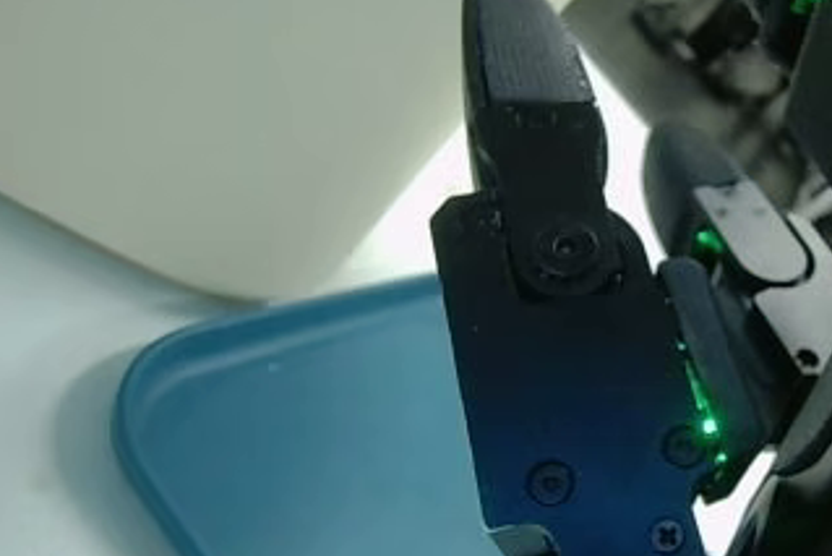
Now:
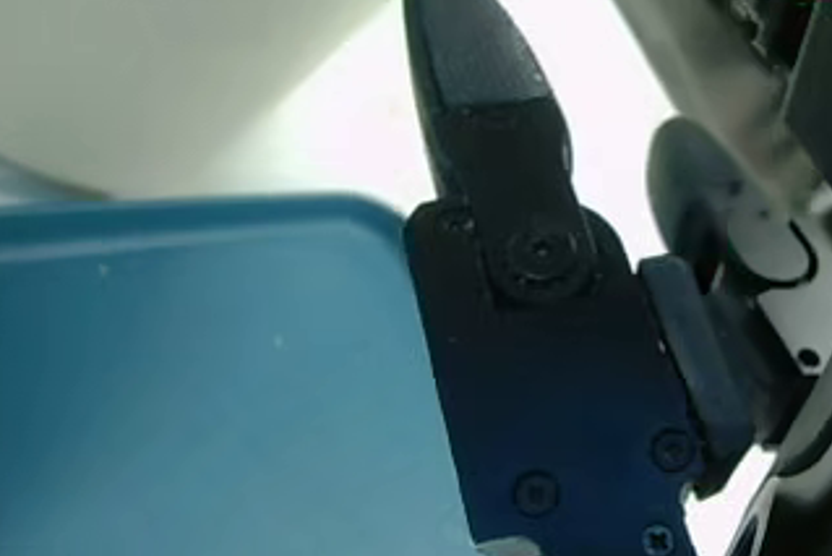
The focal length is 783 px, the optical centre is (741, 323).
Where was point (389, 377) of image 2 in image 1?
hidden
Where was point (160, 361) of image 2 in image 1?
[336, 436]
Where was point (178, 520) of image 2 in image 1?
out of view
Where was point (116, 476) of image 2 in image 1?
[328, 538]
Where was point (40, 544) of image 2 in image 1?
out of view
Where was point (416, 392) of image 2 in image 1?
hidden
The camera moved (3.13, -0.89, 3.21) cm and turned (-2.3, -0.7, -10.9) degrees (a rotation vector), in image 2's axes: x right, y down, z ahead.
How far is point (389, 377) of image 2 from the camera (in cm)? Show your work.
Match in image 1: hidden, so can't triangulate
Depth by eye ≈ 26.9 cm
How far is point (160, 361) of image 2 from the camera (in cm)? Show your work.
Match in image 1: (336, 436)
Lens distortion: small
Without the rotation = (336, 436) rotated by (2.3, 0.7, 10.9) degrees = (338, 327)
Parallax in x = 338 - 160 = 178 px
Pixels from centre = 338 - 741 = -403 px
Depth = (focal length · move right - pixels from centre · move ahead) / parallax = (783 · 3.13 - (-403) · 3.21) / 178 = (2450.79 - (-1293.63)) / 178 = 3744.42 / 178 = 21.0 cm
